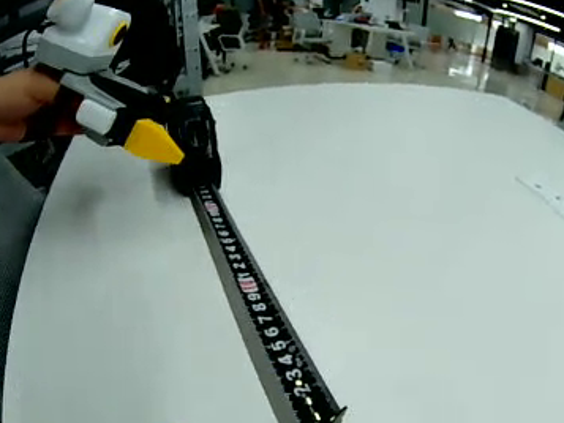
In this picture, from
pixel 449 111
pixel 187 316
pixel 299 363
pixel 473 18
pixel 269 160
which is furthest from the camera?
pixel 473 18

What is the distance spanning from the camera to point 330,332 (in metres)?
0.188

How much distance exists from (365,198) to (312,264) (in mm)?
102

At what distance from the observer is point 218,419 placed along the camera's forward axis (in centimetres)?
14.4

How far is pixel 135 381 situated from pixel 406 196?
0.900ft

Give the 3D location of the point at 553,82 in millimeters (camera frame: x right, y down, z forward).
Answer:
(4240, -2352, 3788)

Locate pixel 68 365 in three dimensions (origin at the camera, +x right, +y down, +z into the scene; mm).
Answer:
(-137, 90, 164)

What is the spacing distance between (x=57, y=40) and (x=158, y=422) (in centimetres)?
28.9

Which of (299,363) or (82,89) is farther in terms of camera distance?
(82,89)

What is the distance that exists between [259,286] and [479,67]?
6161 mm

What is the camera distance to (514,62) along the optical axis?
448.0cm

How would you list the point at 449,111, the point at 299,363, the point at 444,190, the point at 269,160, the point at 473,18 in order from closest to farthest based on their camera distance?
the point at 299,363
the point at 444,190
the point at 269,160
the point at 449,111
the point at 473,18

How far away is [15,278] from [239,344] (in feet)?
0.826

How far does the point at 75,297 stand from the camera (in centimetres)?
20.9

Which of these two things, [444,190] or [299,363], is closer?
[299,363]

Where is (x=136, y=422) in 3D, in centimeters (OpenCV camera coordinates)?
(-8.0, 10.8, 13.9)

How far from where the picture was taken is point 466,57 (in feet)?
15.645

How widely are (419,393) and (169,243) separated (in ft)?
0.682

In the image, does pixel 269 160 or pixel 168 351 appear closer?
pixel 168 351

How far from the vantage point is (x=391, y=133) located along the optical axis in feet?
1.436

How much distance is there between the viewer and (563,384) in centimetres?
14.2

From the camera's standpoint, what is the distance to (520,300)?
0.201m

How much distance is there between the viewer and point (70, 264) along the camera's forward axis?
0.241 m
